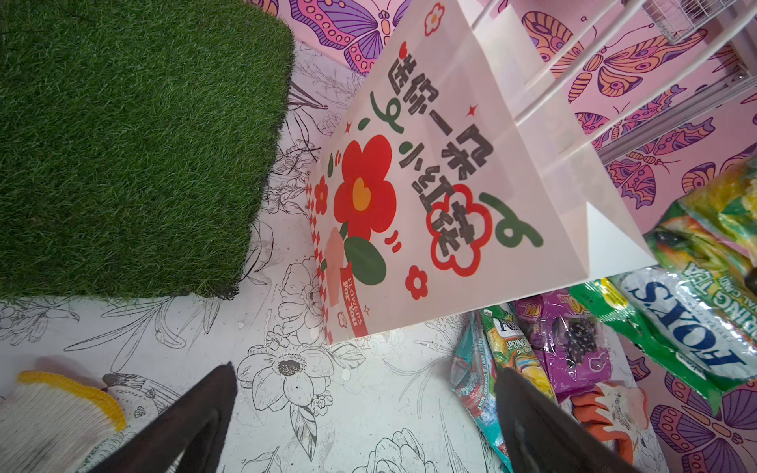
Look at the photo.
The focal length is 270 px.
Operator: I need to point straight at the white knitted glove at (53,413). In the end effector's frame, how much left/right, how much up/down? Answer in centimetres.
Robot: 22.3 centimetres left, 10.6 centimetres down
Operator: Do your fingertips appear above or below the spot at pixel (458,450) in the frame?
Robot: above
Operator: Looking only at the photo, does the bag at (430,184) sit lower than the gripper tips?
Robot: no
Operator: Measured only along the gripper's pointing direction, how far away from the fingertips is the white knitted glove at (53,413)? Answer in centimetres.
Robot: approximately 5.1 centimetres
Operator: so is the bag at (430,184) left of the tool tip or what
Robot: no
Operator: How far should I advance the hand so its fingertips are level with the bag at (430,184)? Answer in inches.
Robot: approximately 4.3 inches
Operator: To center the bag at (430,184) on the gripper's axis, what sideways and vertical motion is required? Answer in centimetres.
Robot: 4.3 centimetres right, 3.4 centimetres up
